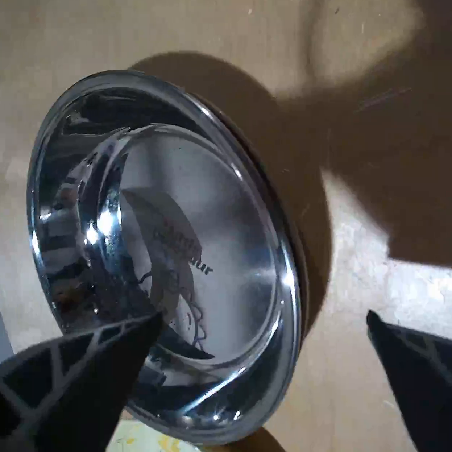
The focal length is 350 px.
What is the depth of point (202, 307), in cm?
20.5
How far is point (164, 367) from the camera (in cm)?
21.4
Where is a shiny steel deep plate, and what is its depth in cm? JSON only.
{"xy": [126, 229], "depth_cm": 21.8}
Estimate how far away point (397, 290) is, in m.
0.156
